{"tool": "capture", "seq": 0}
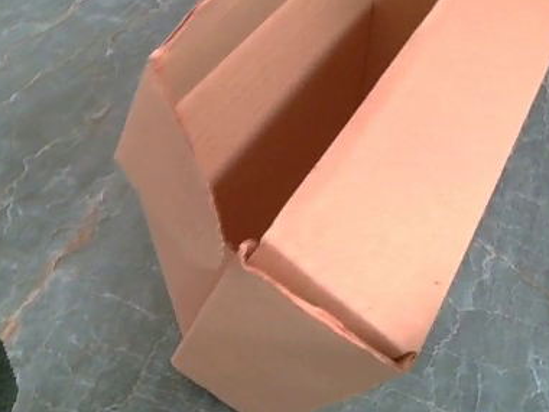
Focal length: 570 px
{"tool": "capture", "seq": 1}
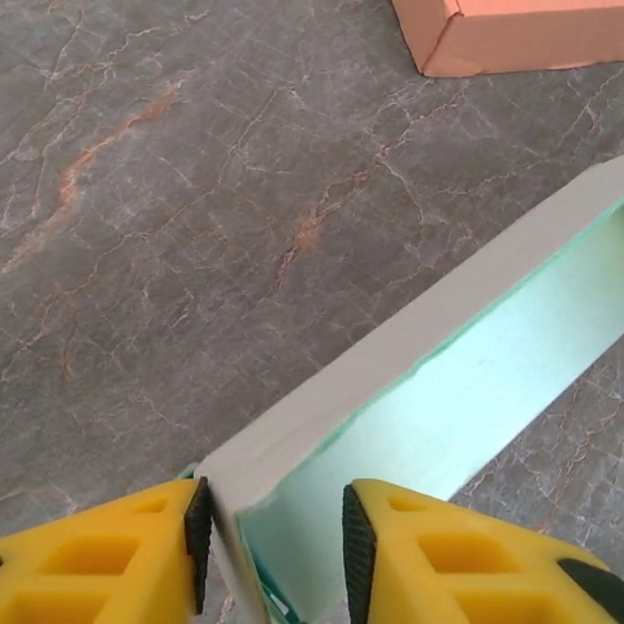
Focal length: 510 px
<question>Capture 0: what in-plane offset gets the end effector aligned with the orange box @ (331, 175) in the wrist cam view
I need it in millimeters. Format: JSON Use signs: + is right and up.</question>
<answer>{"right_mm": 9, "up_mm": 14}</answer>
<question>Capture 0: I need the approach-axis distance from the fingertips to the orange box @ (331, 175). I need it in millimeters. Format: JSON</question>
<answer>{"answer_mm": 43}</answer>
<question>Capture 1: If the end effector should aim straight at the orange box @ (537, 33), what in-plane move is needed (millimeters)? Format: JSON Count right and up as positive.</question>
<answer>{"right_mm": 140, "up_mm": 89}</answer>
